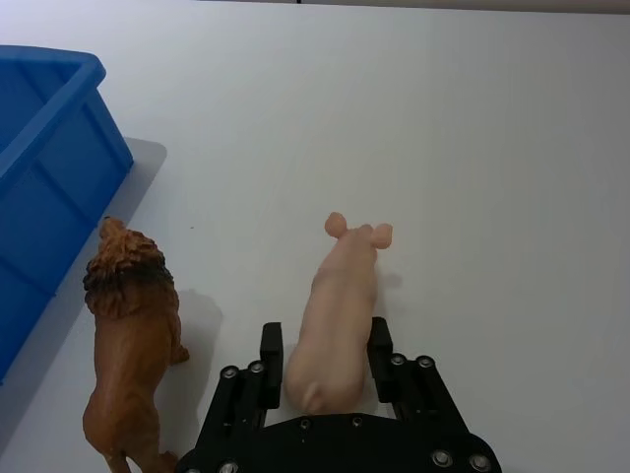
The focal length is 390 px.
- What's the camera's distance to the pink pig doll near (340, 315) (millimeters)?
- It's roughly 158 mm from the lens.
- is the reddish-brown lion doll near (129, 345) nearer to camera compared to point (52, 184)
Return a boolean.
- True
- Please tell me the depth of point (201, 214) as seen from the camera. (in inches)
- Around 9.5 in.
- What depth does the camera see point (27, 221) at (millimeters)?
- Maybe 185 mm.
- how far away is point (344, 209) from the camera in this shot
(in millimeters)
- Close to 236 mm.
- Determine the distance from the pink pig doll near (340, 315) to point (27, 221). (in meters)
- roughly 0.157 m
